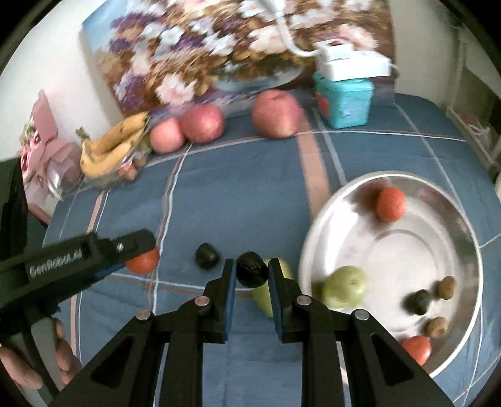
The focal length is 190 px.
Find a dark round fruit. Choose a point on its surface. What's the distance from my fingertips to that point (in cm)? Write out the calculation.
Where the fingertips would meet: at (251, 268), depth: about 12.9 cm
Dark round fruit: at (251, 267), depth: about 11.7 cm
Ahead = object depth - fingertip depth = 11.7 - 12.9 = -1.2 cm
Right of the fingertips: about 0.0 cm
Down from the fingertips: about -0.4 cm
Distance = sqrt(ahead^2 + right^2 + down^2) = sqrt((-1.2)^2 + 0.0^2 + (-0.4)^2) = 1.3 cm
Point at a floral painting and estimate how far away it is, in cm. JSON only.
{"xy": [213, 57], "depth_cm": 24.2}
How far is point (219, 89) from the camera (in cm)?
29.2
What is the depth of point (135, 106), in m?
0.31
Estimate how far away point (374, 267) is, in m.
0.16
